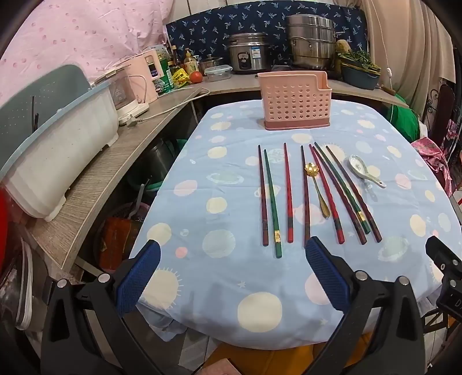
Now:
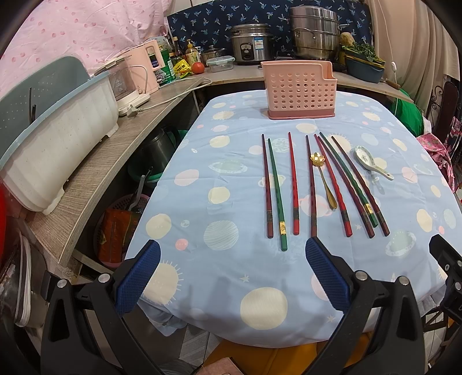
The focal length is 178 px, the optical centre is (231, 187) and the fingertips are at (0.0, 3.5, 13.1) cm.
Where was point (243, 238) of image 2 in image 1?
[239, 247]
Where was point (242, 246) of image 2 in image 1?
[238, 253]
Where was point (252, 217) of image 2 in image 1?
[248, 226]
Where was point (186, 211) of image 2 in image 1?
[185, 220]
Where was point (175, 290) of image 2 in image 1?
[175, 296]
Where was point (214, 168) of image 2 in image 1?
[212, 179]
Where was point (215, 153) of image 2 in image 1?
[213, 163]
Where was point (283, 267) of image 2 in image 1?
[278, 273]
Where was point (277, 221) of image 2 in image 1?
[272, 230]
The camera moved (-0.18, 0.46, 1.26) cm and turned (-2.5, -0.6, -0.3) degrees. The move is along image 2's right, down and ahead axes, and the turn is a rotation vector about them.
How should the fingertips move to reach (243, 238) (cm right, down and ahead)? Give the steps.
In image 1: (239, 247)
Lens distortion: small
Corrected for the turn = (239, 247) rotated by (2.5, 0.6, 0.3) degrees = (240, 239)
Shift in x = 240 - 243 = -3 px, too small to triangulate
Depth by eye ≈ 22.5 cm
Right of the camera ≈ 1.5 cm
Down from the camera ≈ 6.8 cm
From the fingertips = (right, down, depth) - fingertips = (1.5, 6.8, 22.5) - (0.0, 3.5, 13.1) = (1.5, 3.3, 9.4) cm
Between the fingers? no
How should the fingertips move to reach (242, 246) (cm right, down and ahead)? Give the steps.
In image 1: (238, 253)
Lens distortion: small
Corrected for the turn = (238, 253) rotated by (2.5, 0.6, 0.3) degrees = (239, 244)
Shift in x = 239 - 242 = -3 px, too small to triangulate
Depth by eye ≈ 21.8 cm
Right of the camera ≈ 1.3 cm
Down from the camera ≈ 7.5 cm
From the fingertips = (right, down, depth) - fingertips = (1.3, 7.5, 21.8) - (0.0, 3.5, 13.1) = (1.3, 4.0, 8.7) cm
Between the fingers? no
